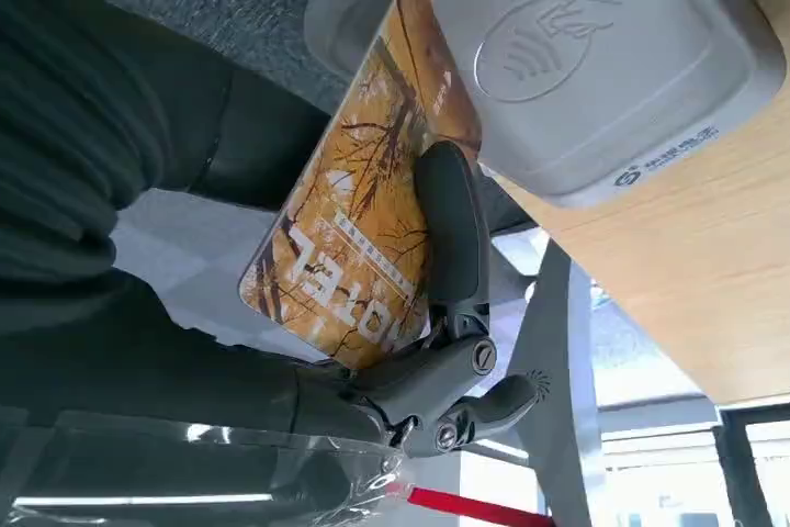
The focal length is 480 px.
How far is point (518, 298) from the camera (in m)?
2.006
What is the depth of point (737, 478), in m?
3.479
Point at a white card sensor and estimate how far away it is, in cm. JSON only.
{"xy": [596, 78], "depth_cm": 12.6}
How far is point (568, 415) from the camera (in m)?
1.222
